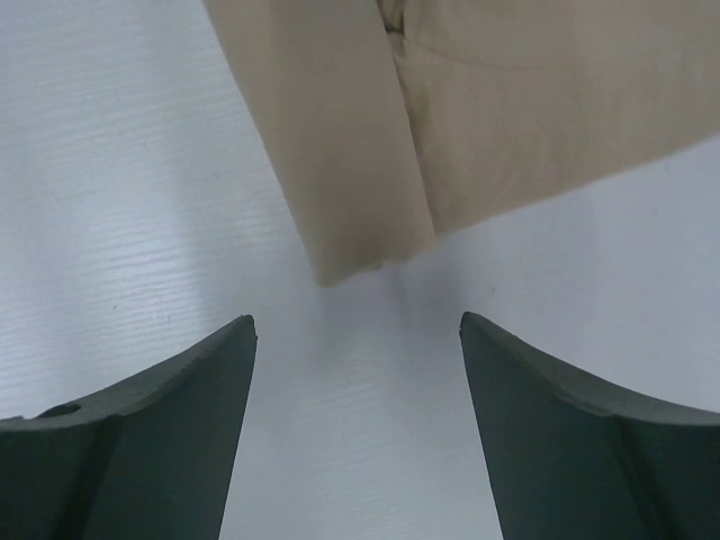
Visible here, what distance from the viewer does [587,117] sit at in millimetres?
225

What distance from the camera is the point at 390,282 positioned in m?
0.22

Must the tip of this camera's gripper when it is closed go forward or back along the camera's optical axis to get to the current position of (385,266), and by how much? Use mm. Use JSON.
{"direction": "forward", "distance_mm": 73}

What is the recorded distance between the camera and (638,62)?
0.736ft

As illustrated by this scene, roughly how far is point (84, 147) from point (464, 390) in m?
0.22

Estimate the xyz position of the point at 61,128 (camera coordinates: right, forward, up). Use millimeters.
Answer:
(-141, 199, 66)

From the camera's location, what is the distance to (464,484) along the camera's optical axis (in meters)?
0.24

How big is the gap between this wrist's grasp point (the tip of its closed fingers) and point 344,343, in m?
0.08

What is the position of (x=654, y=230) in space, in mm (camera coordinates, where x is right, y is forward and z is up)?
(158, 234, 23)

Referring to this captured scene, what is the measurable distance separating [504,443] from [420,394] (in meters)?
0.12

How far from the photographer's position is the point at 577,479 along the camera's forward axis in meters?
0.07

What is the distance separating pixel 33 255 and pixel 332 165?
0.492 feet

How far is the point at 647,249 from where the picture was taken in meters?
0.23

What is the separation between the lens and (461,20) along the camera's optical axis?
211mm

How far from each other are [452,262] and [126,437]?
181 mm

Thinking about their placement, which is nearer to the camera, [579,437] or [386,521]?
[579,437]

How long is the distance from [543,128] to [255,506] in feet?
0.82

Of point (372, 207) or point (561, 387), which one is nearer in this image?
point (561, 387)

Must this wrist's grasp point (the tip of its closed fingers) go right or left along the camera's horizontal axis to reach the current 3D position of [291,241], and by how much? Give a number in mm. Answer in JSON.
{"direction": "left", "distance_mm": 34}

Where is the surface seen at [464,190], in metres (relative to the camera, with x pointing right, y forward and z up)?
(0.051, 0.222, 0.042)

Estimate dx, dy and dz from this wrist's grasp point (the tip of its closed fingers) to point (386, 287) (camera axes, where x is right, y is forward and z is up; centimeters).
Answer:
(1.3, 7.3, 1.0)

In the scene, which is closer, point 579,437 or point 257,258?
point 579,437

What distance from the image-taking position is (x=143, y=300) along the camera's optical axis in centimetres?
21.1

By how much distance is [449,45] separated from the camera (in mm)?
212

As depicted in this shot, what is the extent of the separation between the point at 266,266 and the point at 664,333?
22.1cm
